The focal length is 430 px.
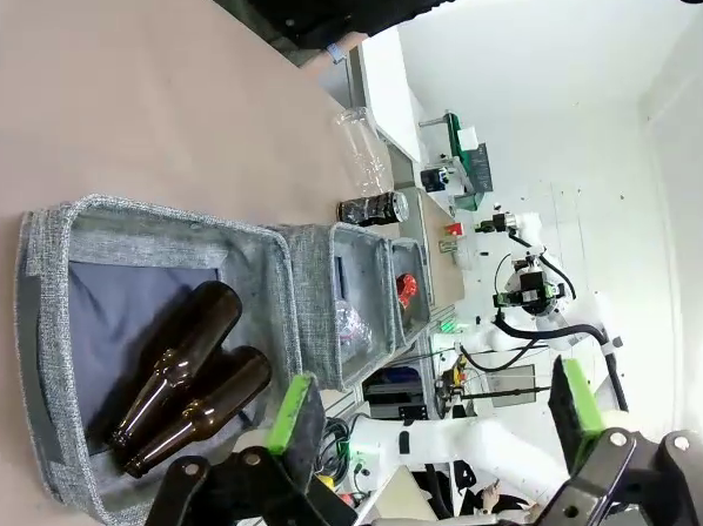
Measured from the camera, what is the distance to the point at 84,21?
302 mm

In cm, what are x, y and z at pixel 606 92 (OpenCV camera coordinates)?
(196.7, -133.2, 271.0)

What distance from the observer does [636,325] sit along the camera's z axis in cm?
274.2

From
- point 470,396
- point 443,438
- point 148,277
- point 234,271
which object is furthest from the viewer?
point 470,396

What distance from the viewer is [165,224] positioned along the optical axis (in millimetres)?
348

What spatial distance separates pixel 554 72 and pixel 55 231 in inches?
124.43

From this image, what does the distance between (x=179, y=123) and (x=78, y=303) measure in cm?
23.9

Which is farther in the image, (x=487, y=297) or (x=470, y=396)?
(x=487, y=297)

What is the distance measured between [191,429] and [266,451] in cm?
28.5

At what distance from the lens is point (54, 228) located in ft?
0.722

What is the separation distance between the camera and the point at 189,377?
1.143 ft

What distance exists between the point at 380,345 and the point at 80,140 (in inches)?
23.82

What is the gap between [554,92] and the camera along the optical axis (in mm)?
2815

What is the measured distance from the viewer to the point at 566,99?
2885 millimetres

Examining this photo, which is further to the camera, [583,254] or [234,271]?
[583,254]

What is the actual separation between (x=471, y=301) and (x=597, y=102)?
6.359 ft

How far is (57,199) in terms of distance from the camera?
28.7cm

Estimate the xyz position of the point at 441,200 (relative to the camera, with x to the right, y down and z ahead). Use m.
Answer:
(0.581, -0.408, 2.699)

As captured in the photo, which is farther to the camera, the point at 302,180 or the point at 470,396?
the point at 470,396

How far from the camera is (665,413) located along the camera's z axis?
2559mm

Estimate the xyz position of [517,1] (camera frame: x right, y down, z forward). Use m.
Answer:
(0.928, -1.475, 1.956)

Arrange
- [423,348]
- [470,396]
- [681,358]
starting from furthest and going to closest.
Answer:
[681,358]
[470,396]
[423,348]

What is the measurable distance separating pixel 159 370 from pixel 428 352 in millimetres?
1789
